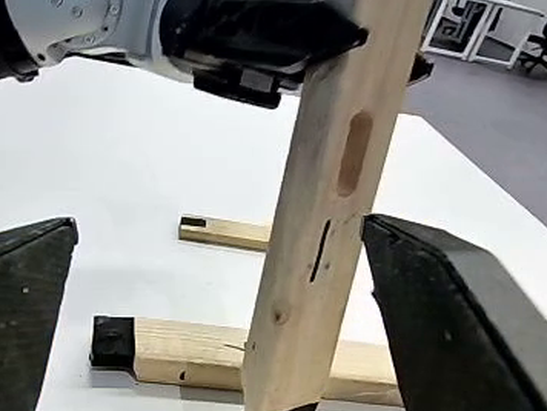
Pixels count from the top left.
I want to know how far the held leg @ (344,120) is from the camera. (in metres) -> approximately 0.178m
Report the depth value at the point at (411,314). (in metres) -> approximately 0.083m
How far off is the point at (175,345) from whoever took this picture (metres)? -> approximately 0.279m
Find the distance between the point at (308,120) and the camera. (in metres) -> approximately 0.185m
